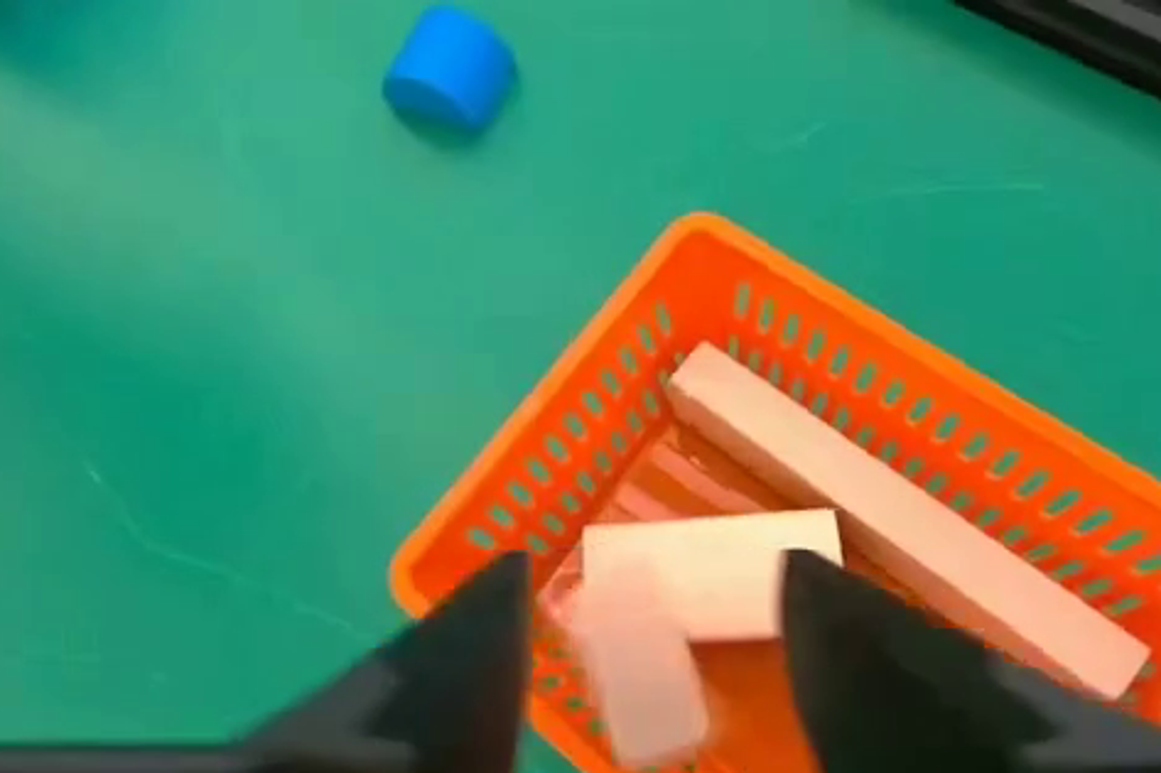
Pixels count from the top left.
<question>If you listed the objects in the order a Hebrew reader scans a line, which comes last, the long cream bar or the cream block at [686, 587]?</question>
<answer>The cream block.</answer>
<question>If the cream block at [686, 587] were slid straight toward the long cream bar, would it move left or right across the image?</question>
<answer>Right.</answer>
